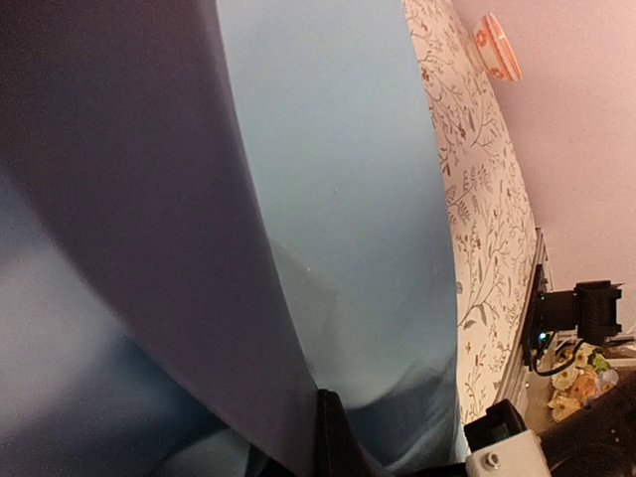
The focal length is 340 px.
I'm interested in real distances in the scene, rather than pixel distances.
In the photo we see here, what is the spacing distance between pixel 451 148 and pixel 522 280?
0.252m

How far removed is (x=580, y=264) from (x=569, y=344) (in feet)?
0.628

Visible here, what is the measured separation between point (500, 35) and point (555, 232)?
1.325ft

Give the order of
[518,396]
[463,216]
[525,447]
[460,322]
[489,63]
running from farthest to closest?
[489,63] → [518,396] → [463,216] → [460,322] → [525,447]

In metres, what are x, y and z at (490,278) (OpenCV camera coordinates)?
(0.176, 0.045, 0.308)

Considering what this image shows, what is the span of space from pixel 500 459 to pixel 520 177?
0.536m

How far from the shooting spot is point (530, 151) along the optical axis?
524 millimetres

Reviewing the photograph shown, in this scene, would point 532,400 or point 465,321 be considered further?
point 532,400

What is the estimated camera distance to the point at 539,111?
48.5cm

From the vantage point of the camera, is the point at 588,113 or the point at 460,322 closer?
the point at 460,322

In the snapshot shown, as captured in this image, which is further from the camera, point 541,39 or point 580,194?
point 580,194

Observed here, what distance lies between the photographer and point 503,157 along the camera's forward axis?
1.415 ft

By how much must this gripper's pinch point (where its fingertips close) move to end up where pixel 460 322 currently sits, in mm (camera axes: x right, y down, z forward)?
(115, 18, 152)

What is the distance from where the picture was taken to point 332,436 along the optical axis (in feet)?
0.220

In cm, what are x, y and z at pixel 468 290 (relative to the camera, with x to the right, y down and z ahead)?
(12.9, 4.8, 26.3)

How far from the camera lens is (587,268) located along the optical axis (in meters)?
0.557

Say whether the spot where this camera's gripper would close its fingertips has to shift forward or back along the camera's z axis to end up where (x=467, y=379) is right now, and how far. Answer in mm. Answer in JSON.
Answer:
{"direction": "forward", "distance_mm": 152}

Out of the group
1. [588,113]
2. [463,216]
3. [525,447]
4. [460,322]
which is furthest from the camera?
[588,113]

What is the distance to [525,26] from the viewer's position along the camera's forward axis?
428 mm

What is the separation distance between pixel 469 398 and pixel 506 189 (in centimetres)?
28.9

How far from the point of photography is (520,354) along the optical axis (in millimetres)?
373

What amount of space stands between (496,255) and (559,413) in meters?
0.523

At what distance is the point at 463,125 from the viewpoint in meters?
0.324

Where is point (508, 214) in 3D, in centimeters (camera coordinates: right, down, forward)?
(25.4, -2.6, 39.6)

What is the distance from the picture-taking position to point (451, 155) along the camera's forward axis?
282 mm

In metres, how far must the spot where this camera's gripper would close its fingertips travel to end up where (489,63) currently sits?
0.489

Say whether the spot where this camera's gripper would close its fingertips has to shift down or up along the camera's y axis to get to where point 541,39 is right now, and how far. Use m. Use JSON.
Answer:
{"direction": "up", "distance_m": 0.384}
